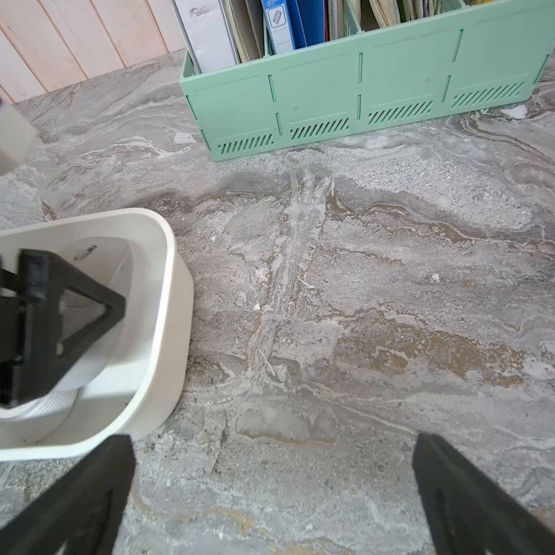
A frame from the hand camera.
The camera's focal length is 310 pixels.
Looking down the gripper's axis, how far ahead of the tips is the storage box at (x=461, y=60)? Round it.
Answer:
Around 26 centimeters to go.
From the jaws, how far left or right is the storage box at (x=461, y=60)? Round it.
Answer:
Approximately 16 centimeters to the right.
